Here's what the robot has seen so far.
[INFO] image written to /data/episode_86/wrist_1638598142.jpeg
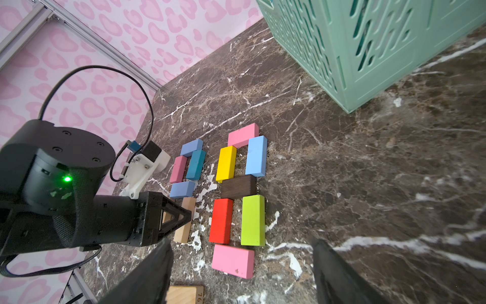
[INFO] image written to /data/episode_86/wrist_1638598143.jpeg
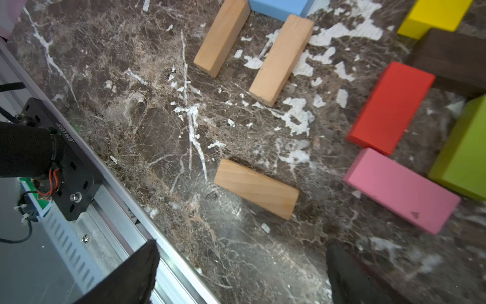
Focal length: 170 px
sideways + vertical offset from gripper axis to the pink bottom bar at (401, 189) right by 0.112 meters, up by 0.012 meters
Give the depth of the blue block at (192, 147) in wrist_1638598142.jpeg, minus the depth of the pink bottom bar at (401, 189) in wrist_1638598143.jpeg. 0.276 meters
